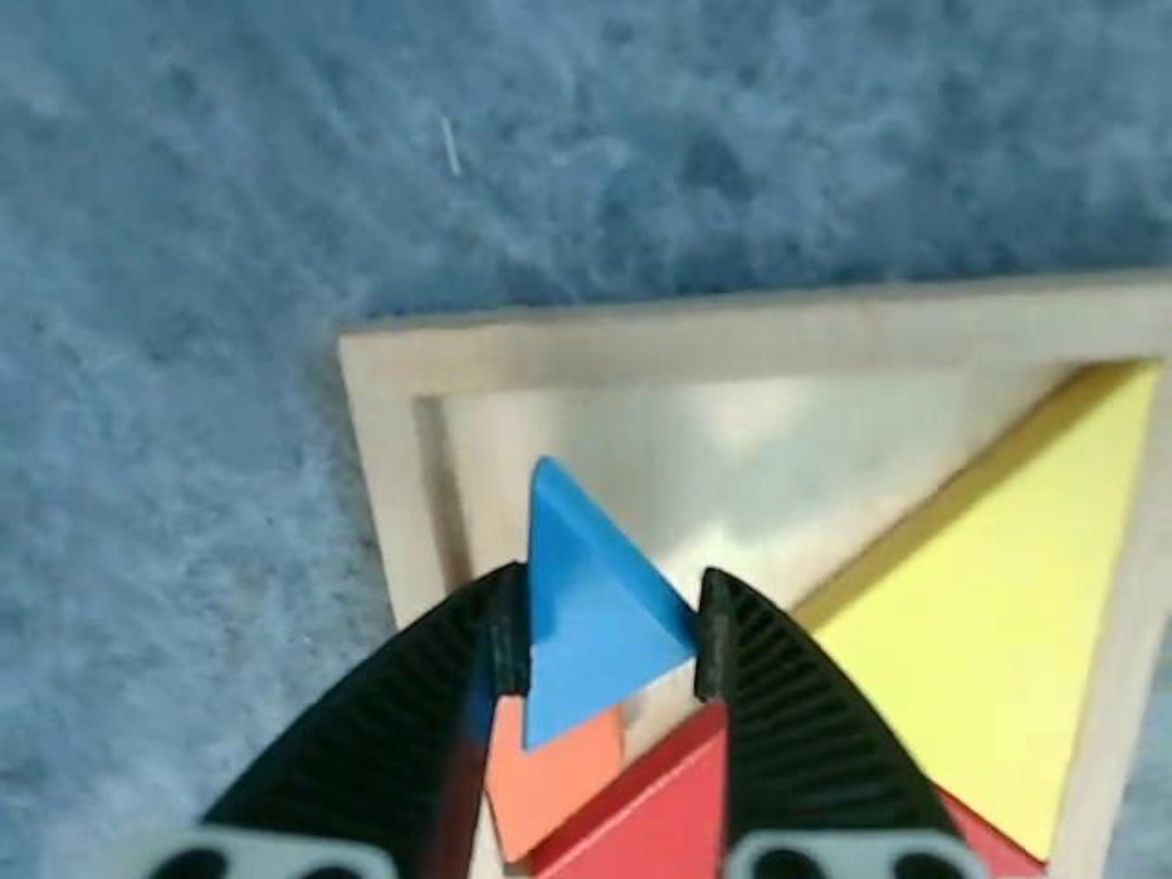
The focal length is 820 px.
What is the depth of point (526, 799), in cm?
14.7
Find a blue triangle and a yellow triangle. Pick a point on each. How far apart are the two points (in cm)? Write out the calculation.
Blue triangle: pixel (612, 623), depth ≈ 11.4 cm
Yellow triangle: pixel (962, 621), depth ≈ 12.7 cm
Gap in the image plane ≈ 5.4 cm
Depth gap = 12.7 - 11.4 = 1.3 cm
Total distance = √(gap in the image plane² + depth gap²) = √(5.4² + 1.3²) = 5.6 cm
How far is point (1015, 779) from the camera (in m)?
0.140
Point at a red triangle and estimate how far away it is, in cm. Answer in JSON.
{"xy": [652, 824], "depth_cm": 14.8}
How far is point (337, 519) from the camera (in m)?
0.136
